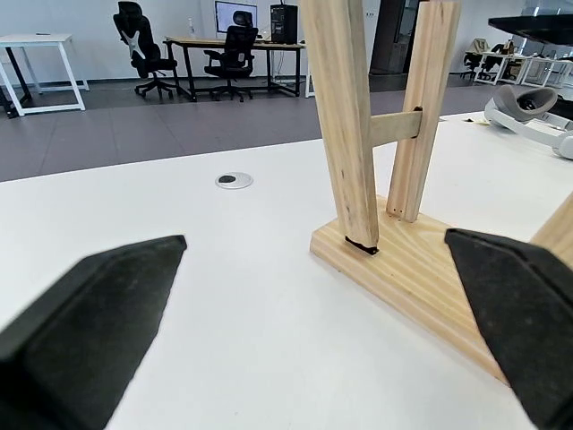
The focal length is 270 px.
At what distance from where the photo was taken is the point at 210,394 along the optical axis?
0.598ft

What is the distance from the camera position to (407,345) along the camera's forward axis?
0.221 meters

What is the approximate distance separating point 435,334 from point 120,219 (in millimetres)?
368

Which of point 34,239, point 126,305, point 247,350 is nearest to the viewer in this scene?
point 126,305

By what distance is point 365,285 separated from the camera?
0.265m

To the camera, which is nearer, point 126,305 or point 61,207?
point 126,305

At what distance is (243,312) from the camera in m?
0.236

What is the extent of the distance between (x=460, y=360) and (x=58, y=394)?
247mm

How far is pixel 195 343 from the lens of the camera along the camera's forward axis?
210 mm

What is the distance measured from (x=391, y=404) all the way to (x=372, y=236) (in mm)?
131

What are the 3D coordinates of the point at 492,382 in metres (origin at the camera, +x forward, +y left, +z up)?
(0.201, -0.141, -0.115)

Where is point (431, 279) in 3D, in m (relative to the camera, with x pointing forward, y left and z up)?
(0.251, -0.118, -0.047)

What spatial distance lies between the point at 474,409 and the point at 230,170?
1.401 feet

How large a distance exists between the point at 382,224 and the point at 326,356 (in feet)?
0.550

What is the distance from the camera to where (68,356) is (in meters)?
0.050

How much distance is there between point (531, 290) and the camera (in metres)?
0.060

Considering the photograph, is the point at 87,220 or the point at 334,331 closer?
the point at 334,331

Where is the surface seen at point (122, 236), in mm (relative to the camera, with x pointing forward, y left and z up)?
(310, 207, -8)

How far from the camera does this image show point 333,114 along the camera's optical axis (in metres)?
0.199

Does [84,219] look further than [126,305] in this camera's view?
Yes

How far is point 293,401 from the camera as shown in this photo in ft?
0.598

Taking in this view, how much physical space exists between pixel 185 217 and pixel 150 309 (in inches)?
11.53

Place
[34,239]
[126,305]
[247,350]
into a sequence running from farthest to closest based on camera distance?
[34,239] > [247,350] > [126,305]
